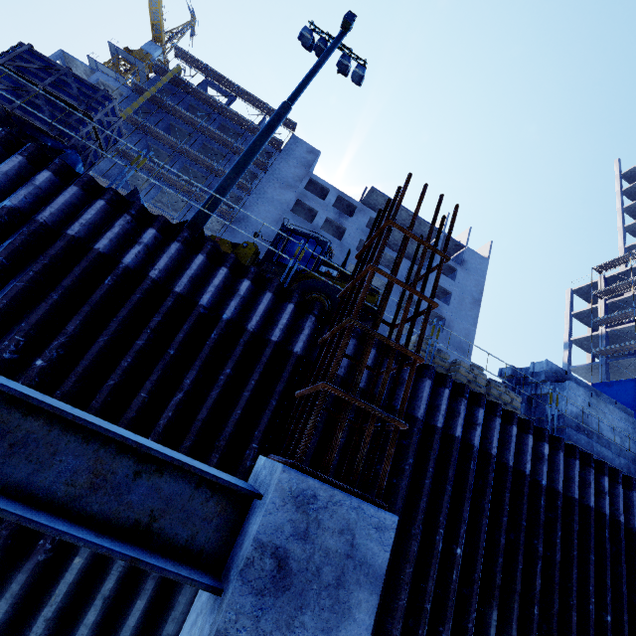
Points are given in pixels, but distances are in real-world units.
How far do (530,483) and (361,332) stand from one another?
527cm

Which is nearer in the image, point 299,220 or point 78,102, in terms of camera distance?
point 78,102

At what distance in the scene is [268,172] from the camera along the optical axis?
123 ft

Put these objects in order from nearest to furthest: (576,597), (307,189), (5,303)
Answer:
(5,303)
(576,597)
(307,189)

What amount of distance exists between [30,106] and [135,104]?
31.7 m

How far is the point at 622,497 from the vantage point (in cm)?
795

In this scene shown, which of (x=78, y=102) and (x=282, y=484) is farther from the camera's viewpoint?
(x=78, y=102)

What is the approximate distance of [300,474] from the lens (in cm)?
139

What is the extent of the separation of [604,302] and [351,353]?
46175 millimetres

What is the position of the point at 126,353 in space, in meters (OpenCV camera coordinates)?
(-3.17, 0.58, 5.27)

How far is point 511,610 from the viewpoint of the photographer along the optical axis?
20.1ft

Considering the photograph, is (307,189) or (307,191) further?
(307,189)

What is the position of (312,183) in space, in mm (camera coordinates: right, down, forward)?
(-699, -17215, 40656)

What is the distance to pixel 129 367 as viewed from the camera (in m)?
5.24

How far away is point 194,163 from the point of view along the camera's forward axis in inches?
1341

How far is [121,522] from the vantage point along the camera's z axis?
1.35m

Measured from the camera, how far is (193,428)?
5.24 metres

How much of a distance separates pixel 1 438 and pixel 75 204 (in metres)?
6.08

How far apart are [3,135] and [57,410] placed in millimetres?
7323

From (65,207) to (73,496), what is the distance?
20.5ft

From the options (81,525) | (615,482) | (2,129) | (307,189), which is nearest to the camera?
(81,525)

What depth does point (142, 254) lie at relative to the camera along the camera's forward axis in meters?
5.91

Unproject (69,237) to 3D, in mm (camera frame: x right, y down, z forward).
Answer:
(-4321, -1406, 5520)
